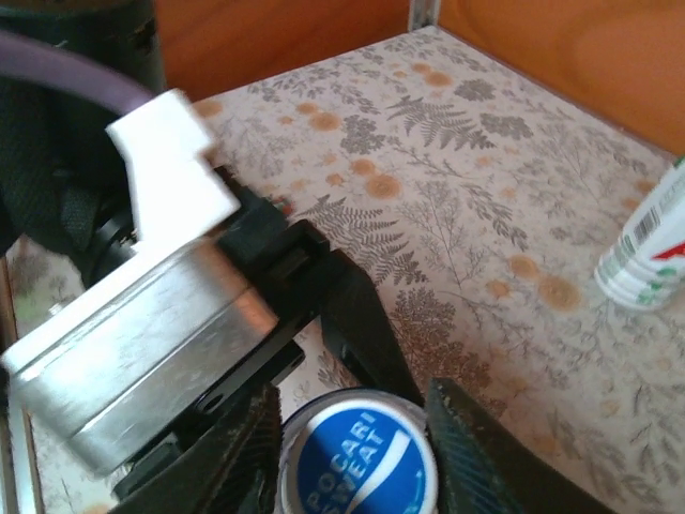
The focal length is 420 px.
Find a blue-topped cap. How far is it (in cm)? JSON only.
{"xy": [359, 463], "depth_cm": 8.2}
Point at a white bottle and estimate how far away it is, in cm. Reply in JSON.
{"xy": [648, 252], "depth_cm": 32.3}
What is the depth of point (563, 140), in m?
0.526
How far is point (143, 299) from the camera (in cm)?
7.2
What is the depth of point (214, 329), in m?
0.075
